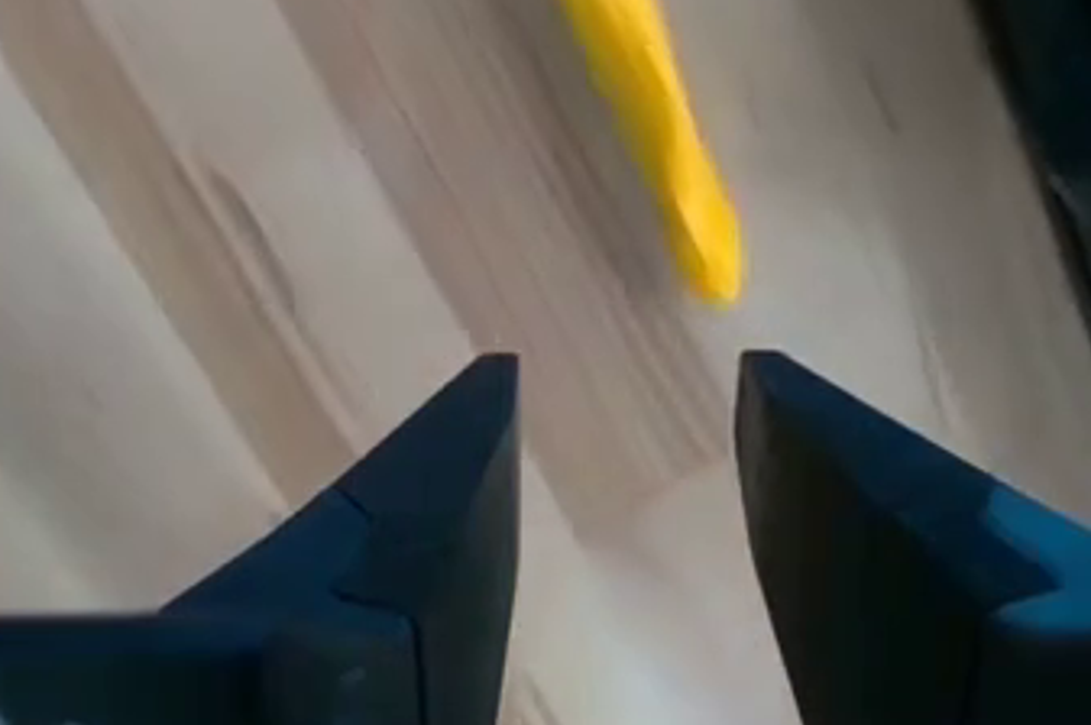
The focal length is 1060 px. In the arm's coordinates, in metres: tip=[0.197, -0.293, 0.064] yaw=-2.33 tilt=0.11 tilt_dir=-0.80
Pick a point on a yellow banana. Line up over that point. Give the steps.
Yellow banana: at (642, 101)
Spot straight below the gripper: (598, 214)
Gap right in the image ≈ 0.006 m
Gap up in the image ≈ 0.022 m
Image right, in the arm's axes = (cos(yaw), sin(yaw)) = (cos(-2.33), sin(-2.33)) = (-0.688, -0.725)
Image up, in the arm's axes = (-sin(yaw), cos(yaw)) = (0.725, -0.688)
Move = gap right * image right + gap up * image up = 0.006 * (-0.688, -0.725) + 0.022 * (0.725, -0.688) = (0.012, -0.019) m
Goal = tip + move = (0.197, -0.293) + (0.012, -0.019) = (0.209, -0.312) m
Distance to move = sqrt(0.012^2 + (-0.019)^2) = 0.022 m
Already lined up (within 0.02 m)? 0.022 >= 0.02, so no
